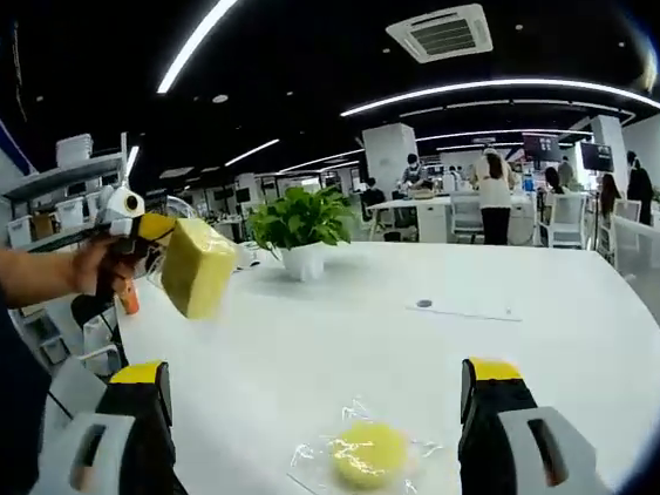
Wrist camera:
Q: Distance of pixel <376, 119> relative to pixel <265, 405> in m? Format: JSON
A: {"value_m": 5.92}
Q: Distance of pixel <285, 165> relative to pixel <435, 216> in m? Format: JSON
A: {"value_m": 3.96}
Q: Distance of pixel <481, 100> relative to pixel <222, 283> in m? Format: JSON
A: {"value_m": 5.57}
